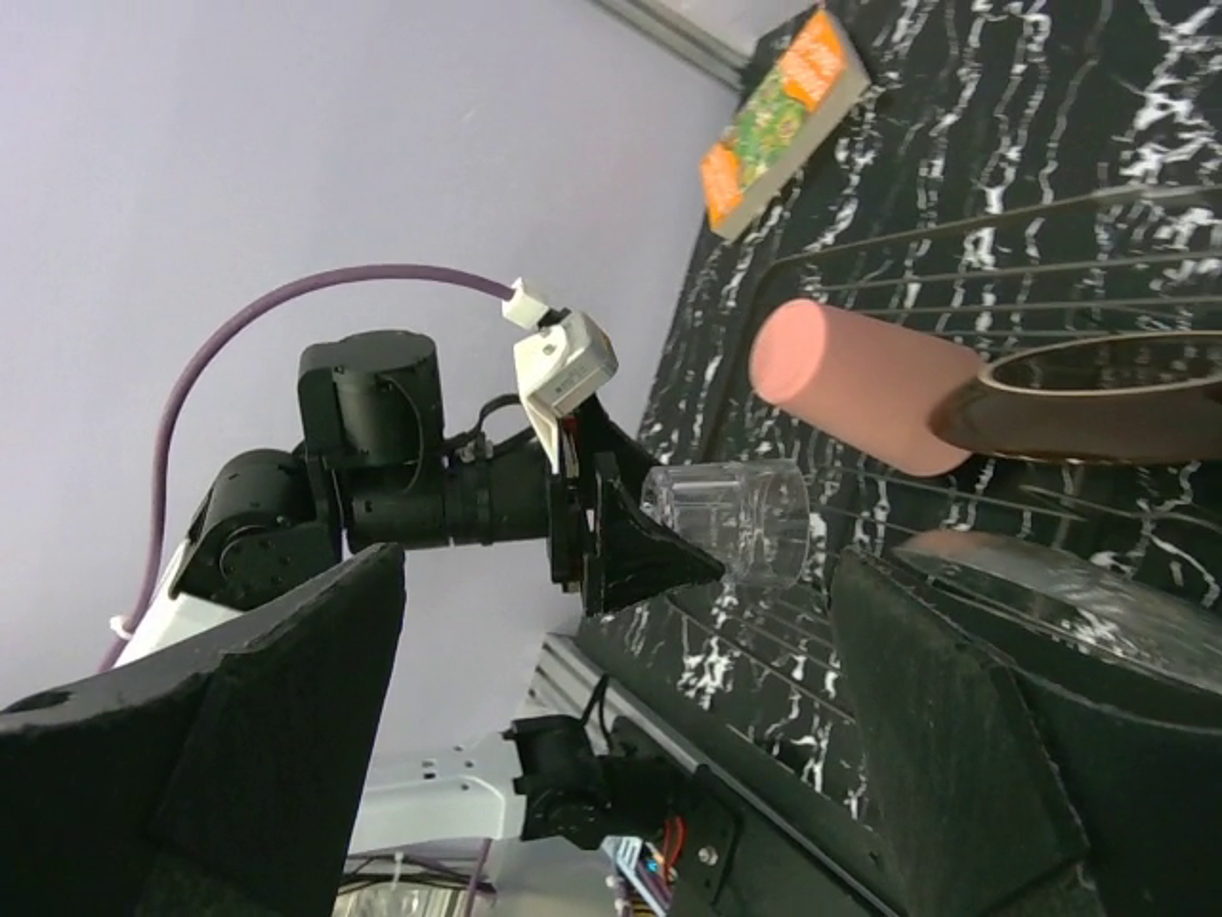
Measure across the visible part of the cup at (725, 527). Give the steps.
Actual size ≈ 7.1 cm
Opposite edges: (725, 463), (725, 579)
Size in pixels = 579 - 463 = 116 px
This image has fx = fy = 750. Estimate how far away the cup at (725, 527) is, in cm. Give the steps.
Distance from the camera = focal length · actual size / size in pixels = 750 · 7.1 / 116 = 45.9 cm
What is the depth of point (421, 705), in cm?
86.3
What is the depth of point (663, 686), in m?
0.693
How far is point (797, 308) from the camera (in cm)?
41.6
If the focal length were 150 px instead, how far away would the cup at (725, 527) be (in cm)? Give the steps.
Distance from the camera = focal length · actual size / size in pixels = 150 · 7.1 / 116 = 9.2 cm
